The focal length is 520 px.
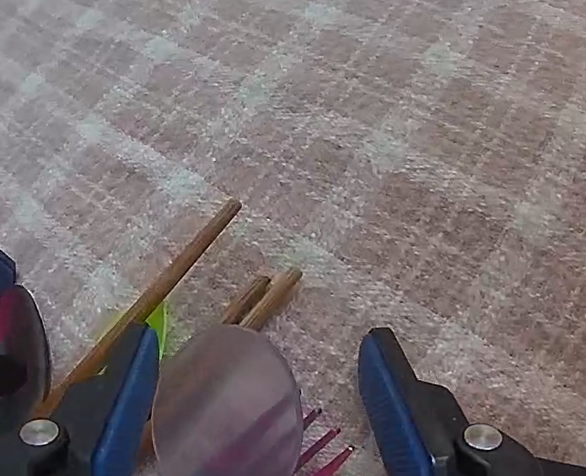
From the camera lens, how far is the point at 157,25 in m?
0.192

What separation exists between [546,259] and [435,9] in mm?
95

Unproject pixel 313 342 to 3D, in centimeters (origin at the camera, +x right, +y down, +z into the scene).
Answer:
(0.6, 2.9, 14.0)

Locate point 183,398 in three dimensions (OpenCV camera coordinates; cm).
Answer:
(-2.8, 4.2, 12.9)

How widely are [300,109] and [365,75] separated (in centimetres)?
2.5

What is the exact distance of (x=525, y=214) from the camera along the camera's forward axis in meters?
0.138

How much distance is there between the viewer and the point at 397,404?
91 millimetres

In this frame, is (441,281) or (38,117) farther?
(38,117)

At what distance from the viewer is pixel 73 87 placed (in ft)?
0.632

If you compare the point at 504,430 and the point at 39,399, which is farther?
the point at 39,399

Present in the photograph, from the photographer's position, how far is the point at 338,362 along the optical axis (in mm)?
136

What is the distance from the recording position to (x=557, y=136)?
0.142m

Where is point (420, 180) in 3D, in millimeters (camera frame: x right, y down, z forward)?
(37, -16, 148)

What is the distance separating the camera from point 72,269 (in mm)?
165

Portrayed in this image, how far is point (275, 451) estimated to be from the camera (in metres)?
0.118

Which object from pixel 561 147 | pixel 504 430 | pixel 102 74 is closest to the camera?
pixel 504 430

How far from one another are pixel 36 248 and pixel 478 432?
155 mm

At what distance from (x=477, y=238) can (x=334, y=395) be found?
0.058 metres

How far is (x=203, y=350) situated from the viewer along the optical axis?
0.134 meters

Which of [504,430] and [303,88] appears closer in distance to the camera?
[504,430]

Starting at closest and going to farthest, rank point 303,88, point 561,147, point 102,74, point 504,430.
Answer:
1. point 504,430
2. point 561,147
3. point 303,88
4. point 102,74

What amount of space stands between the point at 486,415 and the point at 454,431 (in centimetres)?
4.8

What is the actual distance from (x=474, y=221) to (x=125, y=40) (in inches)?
5.97
